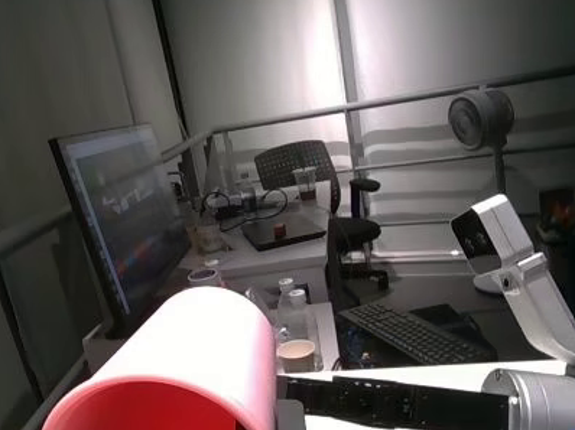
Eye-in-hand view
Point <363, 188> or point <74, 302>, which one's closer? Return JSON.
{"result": "point <74, 302>"}
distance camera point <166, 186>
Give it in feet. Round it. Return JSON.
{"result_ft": 5}
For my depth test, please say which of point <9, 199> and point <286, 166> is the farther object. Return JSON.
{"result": "point <286, 166>"}
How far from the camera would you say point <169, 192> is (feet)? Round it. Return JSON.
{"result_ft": 5}
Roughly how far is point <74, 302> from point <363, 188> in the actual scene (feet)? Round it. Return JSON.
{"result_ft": 6}
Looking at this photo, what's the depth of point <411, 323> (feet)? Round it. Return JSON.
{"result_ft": 5}
